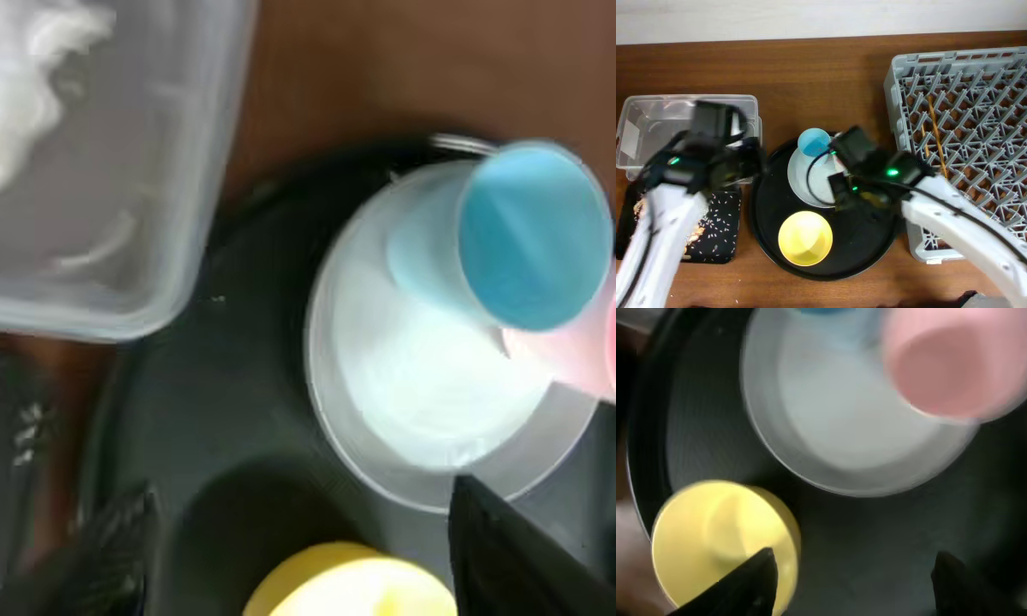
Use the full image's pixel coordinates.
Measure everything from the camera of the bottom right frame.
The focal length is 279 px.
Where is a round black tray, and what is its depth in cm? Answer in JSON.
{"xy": [924, 530], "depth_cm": 23.6}
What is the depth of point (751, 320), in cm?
21.7
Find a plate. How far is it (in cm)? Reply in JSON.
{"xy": [829, 419], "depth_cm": 23.6}
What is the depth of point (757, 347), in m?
0.223
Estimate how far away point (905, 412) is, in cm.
22.7
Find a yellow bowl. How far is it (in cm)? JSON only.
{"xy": [719, 540], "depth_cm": 25.5}
